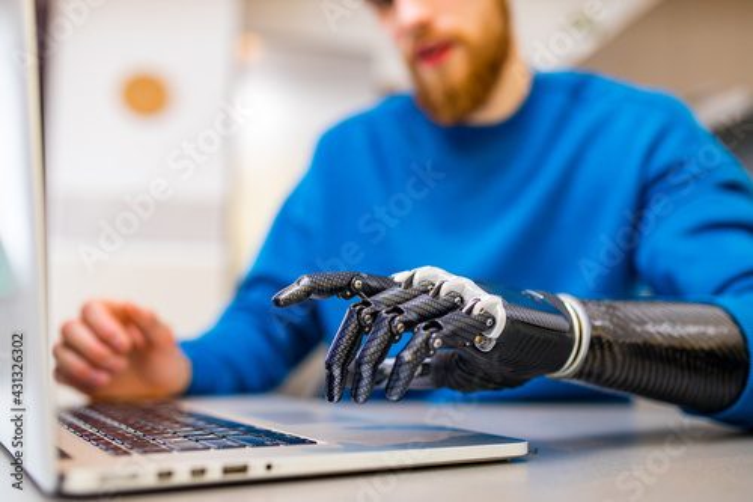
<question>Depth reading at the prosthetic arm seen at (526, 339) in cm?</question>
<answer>63.2</answer>
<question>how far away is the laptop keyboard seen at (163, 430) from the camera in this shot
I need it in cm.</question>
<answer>65.8</answer>
